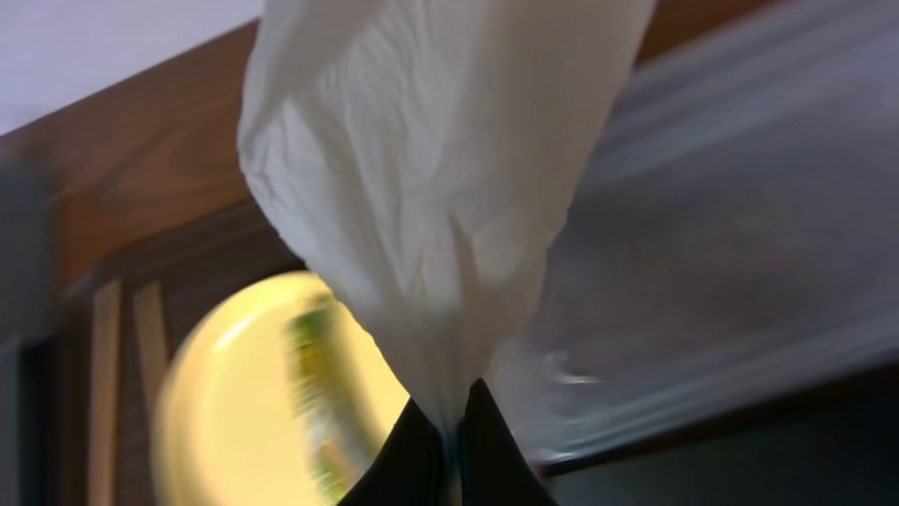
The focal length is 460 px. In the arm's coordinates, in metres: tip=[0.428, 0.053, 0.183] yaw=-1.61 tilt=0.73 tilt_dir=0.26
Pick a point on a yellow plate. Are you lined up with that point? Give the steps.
Yellow plate: pixel (229, 440)
Spot straight below the gripper: (525, 389)
Error right in the picture ≈ -0.196 m
Error up in the picture ≈ -0.037 m
Picture right, in the arm's axes = (cos(yaw), sin(yaw)) = (cos(-1.61), sin(-1.61)) = (-0.039, -0.999)
Picture up, in the arm's axes = (-sin(yaw), cos(yaw)) = (0.999, -0.039)
Move = error right × picture right + error up × picture up = -0.196 × (-0.039, -0.999) + (-0.037) × (0.999, -0.039) = (-0.029, 0.197) m
Goal = tip + move = (0.428, 0.053) + (-0.029, 0.197) = (0.399, 0.250) m
Length of the move = √((-0.029)² + 0.197²) = 0.199 m
Lined up (within 0.02 m)? 0.199 ≥ 0.02, so no
